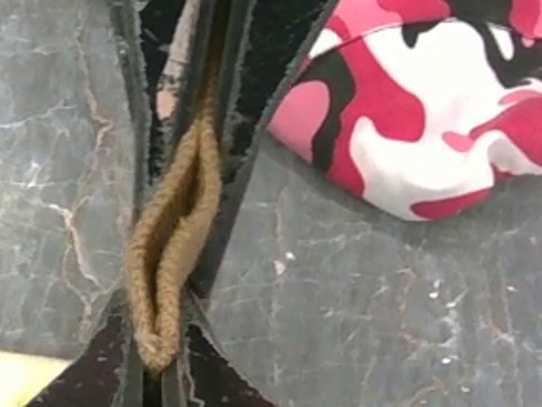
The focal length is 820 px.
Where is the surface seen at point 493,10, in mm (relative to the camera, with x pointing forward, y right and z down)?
(434, 111, -98)

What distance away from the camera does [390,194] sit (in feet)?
1.279

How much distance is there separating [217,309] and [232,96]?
253 millimetres

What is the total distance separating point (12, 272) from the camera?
13.51 inches

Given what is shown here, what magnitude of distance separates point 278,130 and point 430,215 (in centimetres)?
8.1

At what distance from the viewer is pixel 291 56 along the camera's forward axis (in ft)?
0.401

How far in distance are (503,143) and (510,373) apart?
0.372 ft

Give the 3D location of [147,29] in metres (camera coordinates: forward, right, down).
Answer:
(0.119, -0.018, -0.025)

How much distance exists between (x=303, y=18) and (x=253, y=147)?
0.079ft

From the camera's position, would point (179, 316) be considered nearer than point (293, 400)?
Yes

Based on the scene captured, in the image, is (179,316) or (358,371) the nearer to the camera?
(179,316)

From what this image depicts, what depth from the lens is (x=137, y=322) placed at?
0.119 meters

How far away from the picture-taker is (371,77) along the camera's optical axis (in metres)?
0.389

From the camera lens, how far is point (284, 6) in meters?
0.118

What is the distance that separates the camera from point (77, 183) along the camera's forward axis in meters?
0.364

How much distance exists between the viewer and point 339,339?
0.387m

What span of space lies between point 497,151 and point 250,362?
0.146 metres

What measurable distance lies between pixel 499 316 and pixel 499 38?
140 mm

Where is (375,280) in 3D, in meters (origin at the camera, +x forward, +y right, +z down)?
(0.402, 0.048, 0.037)

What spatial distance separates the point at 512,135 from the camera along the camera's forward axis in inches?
15.11
